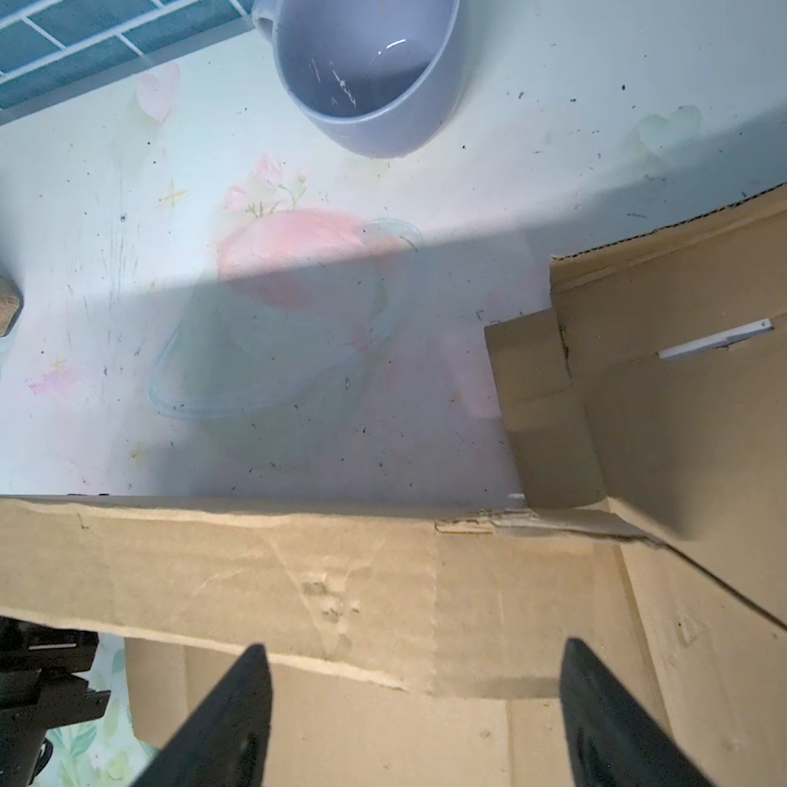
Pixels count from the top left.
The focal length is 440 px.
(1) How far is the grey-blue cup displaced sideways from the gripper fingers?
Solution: My estimate is 2.4 cm to the left.
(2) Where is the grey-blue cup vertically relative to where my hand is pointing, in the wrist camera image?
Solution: Target offset 15.6 cm up.
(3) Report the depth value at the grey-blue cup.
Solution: It's about 31.8 cm away.
